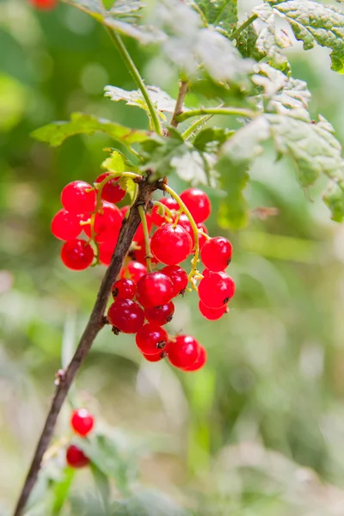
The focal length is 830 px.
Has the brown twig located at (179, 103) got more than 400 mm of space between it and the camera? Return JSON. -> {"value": false}
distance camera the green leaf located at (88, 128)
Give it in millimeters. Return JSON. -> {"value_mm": 175}
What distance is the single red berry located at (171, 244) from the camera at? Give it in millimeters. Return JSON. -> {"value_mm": 189}
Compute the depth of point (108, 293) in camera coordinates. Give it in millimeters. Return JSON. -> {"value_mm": 201}
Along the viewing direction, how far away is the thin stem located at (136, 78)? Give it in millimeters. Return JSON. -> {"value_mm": 181}
